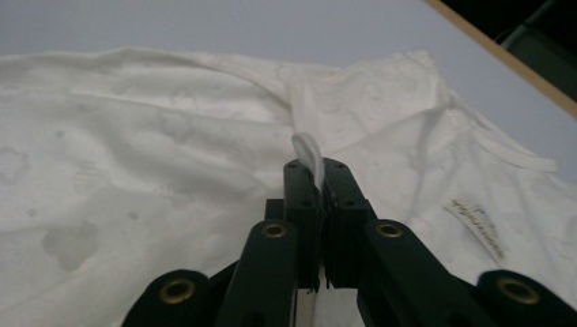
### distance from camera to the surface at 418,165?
7.1 inches

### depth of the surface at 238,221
4.8 inches

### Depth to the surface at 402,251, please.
2.5 inches

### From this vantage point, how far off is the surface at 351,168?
6.1 inches

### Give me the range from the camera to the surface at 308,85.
6.9 inches

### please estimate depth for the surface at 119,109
5.2 inches

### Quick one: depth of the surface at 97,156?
4.9 inches

